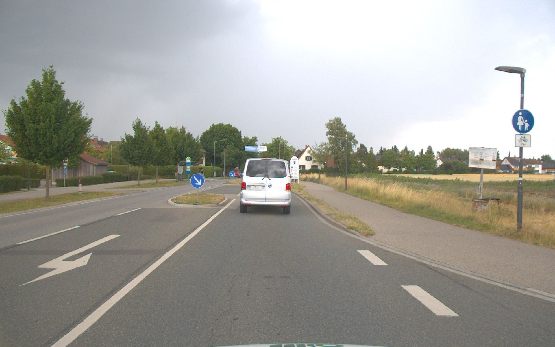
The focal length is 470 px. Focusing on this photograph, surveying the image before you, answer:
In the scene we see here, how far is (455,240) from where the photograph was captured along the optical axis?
35.5ft

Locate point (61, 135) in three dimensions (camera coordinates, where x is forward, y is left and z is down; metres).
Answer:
(26.77, 12.67, -1.92)

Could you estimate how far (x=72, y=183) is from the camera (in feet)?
148

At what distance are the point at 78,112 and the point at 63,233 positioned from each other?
17869 millimetres

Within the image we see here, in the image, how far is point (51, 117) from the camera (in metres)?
26.9

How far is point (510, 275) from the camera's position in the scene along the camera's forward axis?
7.35 m

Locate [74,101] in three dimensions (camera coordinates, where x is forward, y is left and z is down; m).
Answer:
(27.81, 12.38, -3.93)

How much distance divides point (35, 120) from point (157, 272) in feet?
77.4

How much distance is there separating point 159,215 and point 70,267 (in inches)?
318

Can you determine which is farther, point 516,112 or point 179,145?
point 179,145

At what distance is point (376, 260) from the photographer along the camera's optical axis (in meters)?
8.36

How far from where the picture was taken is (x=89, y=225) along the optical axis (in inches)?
501

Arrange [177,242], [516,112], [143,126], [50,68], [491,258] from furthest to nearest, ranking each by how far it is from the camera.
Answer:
[143,126], [50,68], [516,112], [177,242], [491,258]

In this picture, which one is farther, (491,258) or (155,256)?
(491,258)

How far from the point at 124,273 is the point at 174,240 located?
3271 mm

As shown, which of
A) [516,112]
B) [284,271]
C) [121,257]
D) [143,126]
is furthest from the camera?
[143,126]

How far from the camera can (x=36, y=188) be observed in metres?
38.0

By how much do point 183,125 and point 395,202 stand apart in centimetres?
4767

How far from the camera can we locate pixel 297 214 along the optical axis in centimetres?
1724

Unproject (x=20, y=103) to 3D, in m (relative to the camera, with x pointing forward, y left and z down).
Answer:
(27.42, 15.35, -3.73)

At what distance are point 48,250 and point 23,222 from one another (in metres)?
6.05

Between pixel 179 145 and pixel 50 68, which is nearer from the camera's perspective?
pixel 50 68

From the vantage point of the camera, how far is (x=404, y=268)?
7.70 meters
